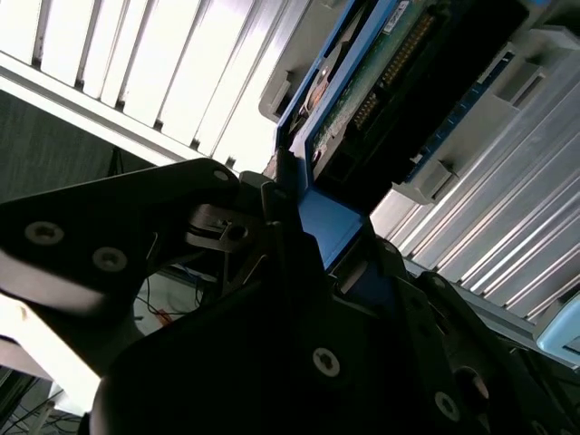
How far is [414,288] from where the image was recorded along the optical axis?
0.101 m

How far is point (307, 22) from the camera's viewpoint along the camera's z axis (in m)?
0.297

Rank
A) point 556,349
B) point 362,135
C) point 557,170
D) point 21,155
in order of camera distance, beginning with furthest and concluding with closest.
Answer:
point 21,155 > point 556,349 > point 557,170 > point 362,135

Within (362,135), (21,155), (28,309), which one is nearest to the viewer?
(28,309)

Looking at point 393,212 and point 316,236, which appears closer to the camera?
point 316,236

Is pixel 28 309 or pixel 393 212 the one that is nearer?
pixel 28 309

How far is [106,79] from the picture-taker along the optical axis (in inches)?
13.04

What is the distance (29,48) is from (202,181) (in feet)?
1.083

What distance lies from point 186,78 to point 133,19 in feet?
0.203

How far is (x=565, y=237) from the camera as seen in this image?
0.408 meters

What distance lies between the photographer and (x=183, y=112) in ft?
1.136

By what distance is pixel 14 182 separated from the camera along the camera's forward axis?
4.087 feet

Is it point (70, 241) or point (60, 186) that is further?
point (60, 186)

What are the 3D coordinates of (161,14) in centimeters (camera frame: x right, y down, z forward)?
(-10.8, -17.1, 30.2)

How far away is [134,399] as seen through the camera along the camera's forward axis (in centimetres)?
5.2

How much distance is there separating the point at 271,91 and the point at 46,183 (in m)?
1.240

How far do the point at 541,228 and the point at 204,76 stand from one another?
0.398m

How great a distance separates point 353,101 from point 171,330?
0.096 m

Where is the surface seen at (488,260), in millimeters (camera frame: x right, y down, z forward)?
(239, 54, 427)

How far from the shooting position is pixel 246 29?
30.6cm

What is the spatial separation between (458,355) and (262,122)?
0.289 m

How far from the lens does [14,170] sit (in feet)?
4.009

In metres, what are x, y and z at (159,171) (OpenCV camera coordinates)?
(-0.036, -0.012, 0.099)
